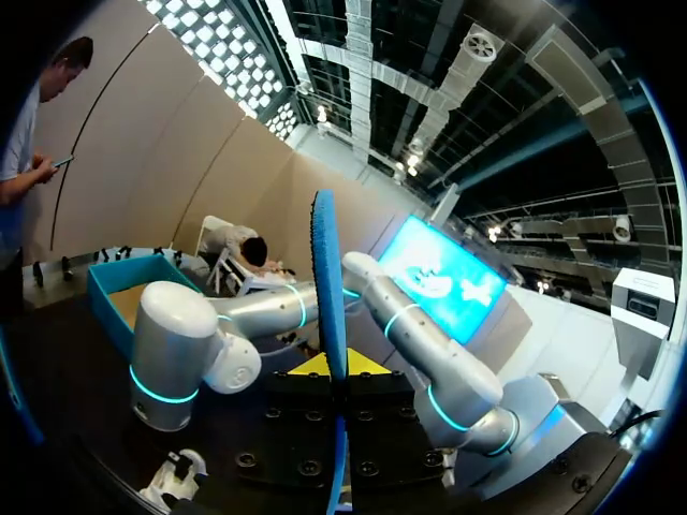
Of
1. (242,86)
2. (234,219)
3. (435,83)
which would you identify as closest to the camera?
(234,219)

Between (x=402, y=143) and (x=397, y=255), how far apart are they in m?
6.794

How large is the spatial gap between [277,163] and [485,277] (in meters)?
2.528

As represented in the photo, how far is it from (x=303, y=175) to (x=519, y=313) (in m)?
2.995

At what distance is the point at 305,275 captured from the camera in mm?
2424

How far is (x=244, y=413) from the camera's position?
0.529 m

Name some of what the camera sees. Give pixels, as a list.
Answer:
- insole (327, 279)

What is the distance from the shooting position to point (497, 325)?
1.993 meters

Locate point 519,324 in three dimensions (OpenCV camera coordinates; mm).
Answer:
(2073, 722, 1990)

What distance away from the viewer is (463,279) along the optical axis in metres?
1.655

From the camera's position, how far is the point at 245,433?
0.461 meters

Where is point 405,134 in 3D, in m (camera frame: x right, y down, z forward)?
(2.096, -4.250, 6.456)

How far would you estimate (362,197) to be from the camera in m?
2.311

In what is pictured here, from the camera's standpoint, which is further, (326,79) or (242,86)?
(326,79)

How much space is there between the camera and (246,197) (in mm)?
2466

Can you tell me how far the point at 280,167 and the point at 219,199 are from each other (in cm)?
83.8

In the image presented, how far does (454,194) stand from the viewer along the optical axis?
6583 mm

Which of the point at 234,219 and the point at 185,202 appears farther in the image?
the point at 234,219
